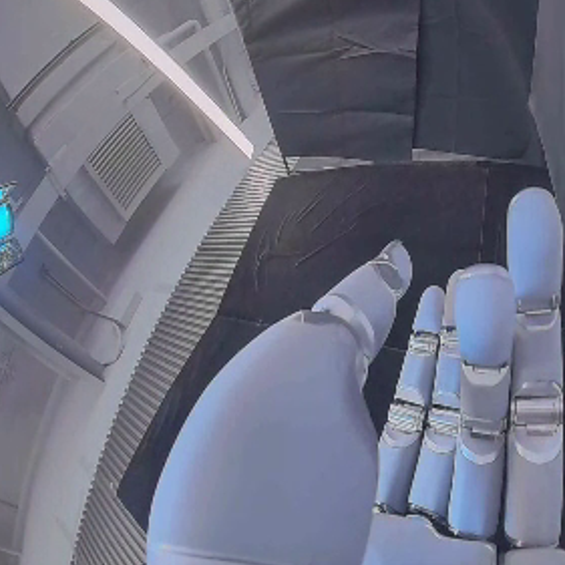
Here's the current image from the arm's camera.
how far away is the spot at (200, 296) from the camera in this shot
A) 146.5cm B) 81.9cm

A) 146.5cm

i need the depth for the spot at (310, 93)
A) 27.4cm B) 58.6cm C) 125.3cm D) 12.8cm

C) 125.3cm

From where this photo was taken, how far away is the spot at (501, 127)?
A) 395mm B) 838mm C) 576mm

B) 838mm

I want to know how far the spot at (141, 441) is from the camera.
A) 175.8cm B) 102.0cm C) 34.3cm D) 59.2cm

B) 102.0cm

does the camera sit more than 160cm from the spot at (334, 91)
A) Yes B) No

B) No

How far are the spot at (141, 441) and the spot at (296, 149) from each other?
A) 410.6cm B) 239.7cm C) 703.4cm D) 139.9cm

D) 139.9cm

